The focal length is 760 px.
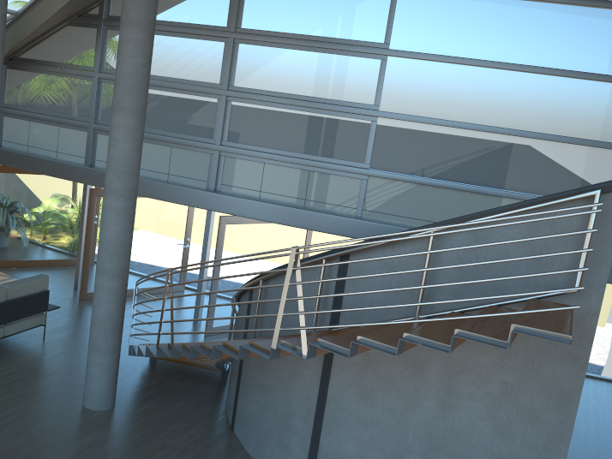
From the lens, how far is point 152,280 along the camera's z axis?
45.9 feet

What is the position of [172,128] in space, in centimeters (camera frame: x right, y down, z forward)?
(-221, -167, 1255)

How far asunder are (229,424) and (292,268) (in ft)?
13.1

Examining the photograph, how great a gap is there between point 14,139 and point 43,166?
1224mm

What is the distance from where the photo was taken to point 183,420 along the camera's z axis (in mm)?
8868

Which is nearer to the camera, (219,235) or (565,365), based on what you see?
(565,365)

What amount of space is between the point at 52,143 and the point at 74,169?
95 centimetres

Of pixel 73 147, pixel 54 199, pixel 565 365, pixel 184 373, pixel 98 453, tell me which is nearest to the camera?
pixel 565 365

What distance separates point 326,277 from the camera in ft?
23.6

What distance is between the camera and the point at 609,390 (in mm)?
12602

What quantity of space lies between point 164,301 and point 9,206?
8.33 metres

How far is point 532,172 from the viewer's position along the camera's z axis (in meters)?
11.1

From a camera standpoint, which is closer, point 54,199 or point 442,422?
point 442,422

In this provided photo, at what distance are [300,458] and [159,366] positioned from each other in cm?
366

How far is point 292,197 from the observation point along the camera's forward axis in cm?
1196

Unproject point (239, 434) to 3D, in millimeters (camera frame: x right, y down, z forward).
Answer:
(-756, 2338, 8577)

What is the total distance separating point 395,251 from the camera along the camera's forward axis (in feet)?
21.7

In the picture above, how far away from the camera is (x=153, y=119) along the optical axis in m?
12.7

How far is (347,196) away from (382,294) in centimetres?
513

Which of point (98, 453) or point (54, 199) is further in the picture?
point (54, 199)

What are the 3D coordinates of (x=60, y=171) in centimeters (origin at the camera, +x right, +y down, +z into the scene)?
(-434, -102, 1322)

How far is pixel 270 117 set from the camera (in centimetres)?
1195

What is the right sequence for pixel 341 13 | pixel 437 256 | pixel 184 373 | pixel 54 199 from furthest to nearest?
pixel 54 199, pixel 341 13, pixel 184 373, pixel 437 256
